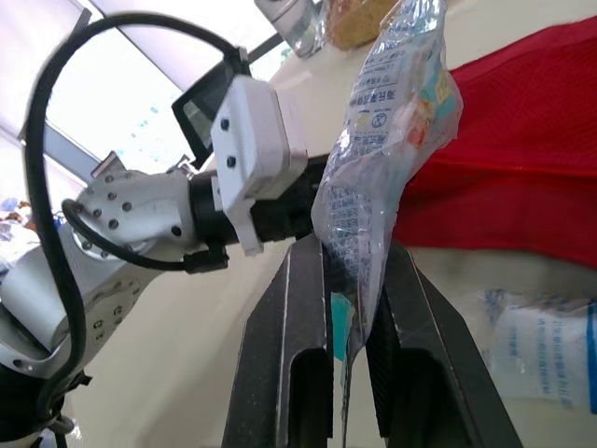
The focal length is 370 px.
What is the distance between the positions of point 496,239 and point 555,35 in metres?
0.169

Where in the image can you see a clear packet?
(392, 104)

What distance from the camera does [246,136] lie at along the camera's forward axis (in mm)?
158

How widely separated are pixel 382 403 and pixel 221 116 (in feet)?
0.470

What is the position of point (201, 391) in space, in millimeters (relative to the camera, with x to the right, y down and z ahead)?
(-74, 125, 275)

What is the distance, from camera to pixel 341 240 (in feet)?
0.248

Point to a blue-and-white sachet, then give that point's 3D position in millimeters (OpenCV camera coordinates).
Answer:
(540, 349), at (98, 50, 147)

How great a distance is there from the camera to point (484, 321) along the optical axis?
6.68 inches

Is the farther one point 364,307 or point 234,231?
point 234,231

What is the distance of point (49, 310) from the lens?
0.197 meters

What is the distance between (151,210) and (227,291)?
0.152 meters

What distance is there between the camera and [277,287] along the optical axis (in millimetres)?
69

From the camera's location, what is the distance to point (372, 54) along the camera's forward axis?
0.092m

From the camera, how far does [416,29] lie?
8.8 centimetres

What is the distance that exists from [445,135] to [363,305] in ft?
0.183

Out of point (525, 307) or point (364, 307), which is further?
point (525, 307)

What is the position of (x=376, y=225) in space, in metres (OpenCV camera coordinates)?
(0.015, 0.000, 0.071)

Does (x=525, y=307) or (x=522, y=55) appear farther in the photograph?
(x=522, y=55)

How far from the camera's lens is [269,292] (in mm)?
68
